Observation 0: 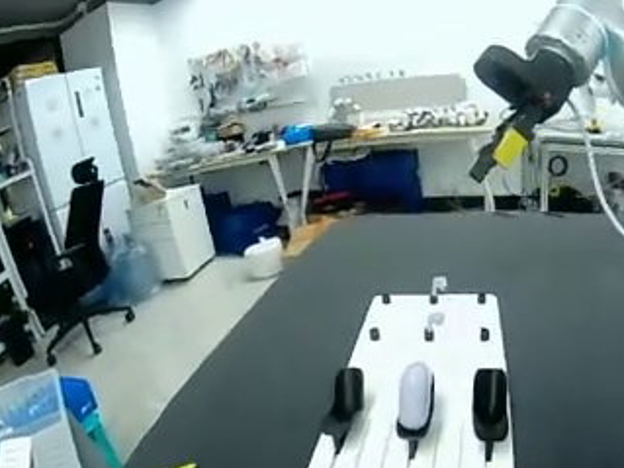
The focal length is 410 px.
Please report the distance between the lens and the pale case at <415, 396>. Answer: 0.28 metres
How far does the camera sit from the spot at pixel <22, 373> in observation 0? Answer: 2.12 metres
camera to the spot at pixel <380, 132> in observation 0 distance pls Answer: 2.76 metres
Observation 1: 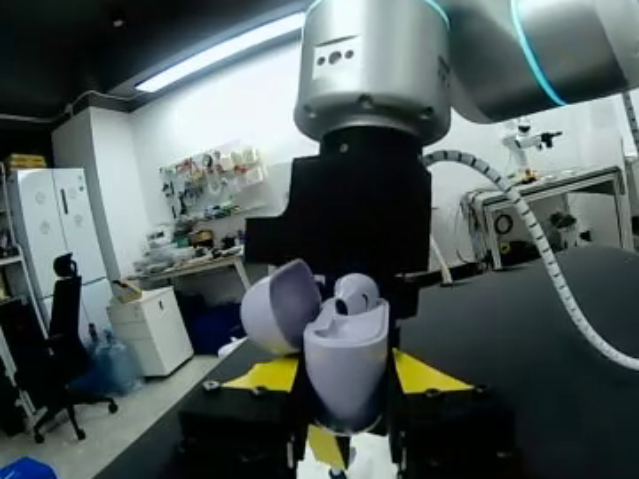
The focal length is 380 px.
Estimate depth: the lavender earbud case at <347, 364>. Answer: 0.10 metres
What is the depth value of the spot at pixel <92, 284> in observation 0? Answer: 2.38 metres
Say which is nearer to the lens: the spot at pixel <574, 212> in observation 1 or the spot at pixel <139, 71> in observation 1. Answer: the spot at pixel <574, 212> in observation 1
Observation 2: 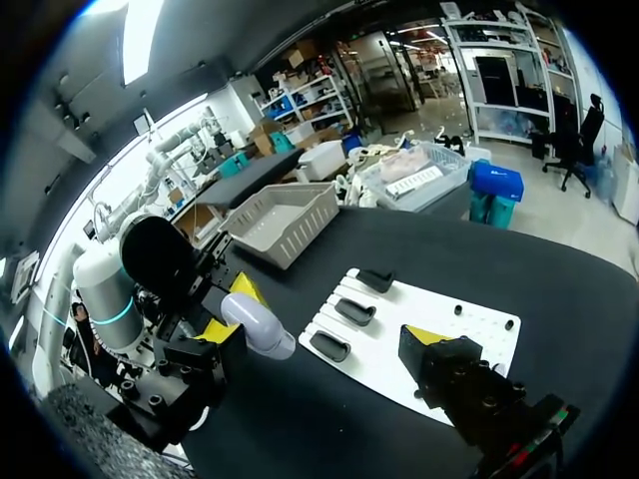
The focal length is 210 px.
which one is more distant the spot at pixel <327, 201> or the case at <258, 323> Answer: the spot at pixel <327, 201>
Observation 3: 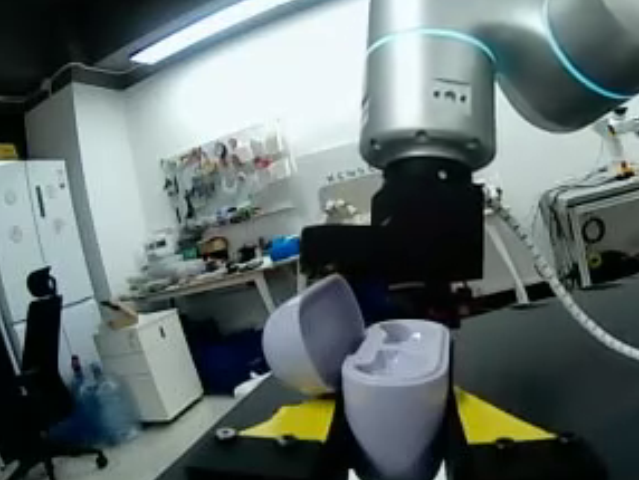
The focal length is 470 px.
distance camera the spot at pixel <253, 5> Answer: 2.92 metres
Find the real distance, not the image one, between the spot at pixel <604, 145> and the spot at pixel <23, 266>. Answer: 3.92 metres
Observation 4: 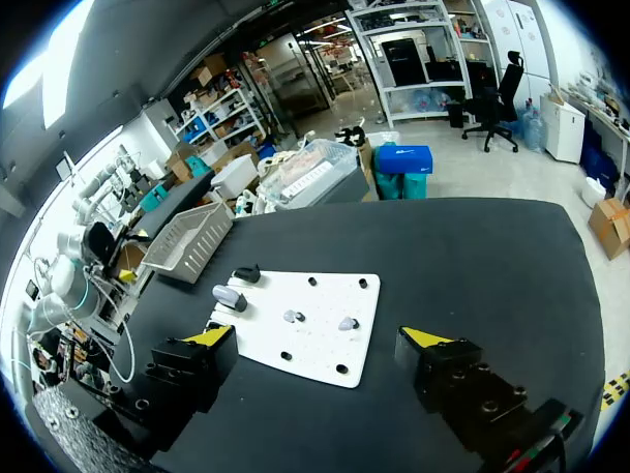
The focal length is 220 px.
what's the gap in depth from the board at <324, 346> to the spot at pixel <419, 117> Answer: 2.26 metres
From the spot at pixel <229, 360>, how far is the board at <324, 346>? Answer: 0.19 metres
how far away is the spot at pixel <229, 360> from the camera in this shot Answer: 0.09 metres
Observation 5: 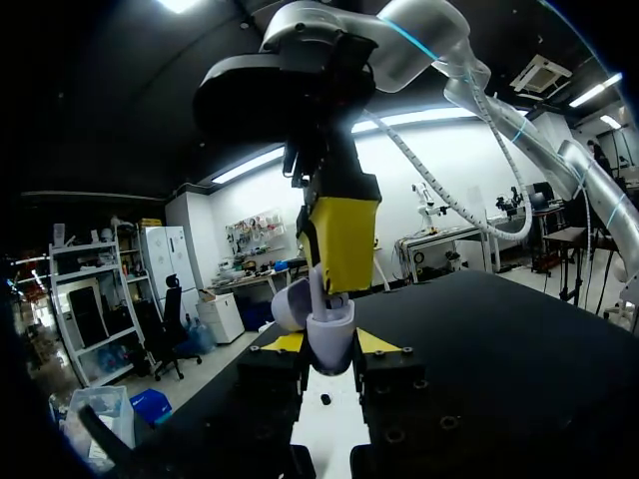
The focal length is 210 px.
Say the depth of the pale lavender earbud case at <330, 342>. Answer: 0.09 metres
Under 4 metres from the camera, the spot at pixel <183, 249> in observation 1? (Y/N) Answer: Y
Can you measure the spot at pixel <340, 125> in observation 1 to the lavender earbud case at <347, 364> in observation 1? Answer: 0.14 metres
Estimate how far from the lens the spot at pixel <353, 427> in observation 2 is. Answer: 0.19 metres
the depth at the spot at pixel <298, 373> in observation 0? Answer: 0.42 metres
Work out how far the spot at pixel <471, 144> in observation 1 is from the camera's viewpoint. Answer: 2.79 metres
